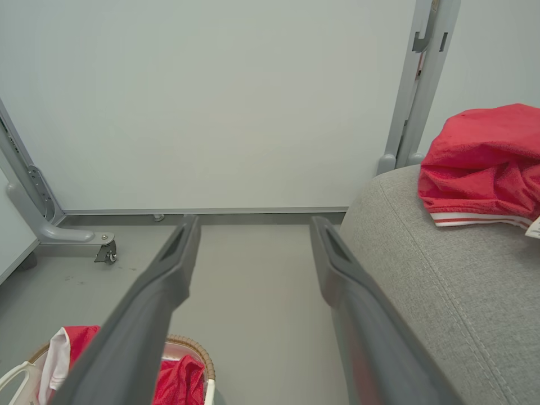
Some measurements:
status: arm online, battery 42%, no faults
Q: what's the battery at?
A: The battery is at 42%.
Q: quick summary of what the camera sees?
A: A gripper points toward white panels on a grey floor, with red fabric on a grey padded surface at right and more in a basket at lower left.
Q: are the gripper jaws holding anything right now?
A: No, there's nothing between the jaws.
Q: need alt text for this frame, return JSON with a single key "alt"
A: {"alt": "Gripper view of red fabric on a grey upholstered surface and in a basket on the floor, with white panels behind"}
Q: What's the depth of the seat near (437, 281) in this frame (cm)?
A: 27.6 cm
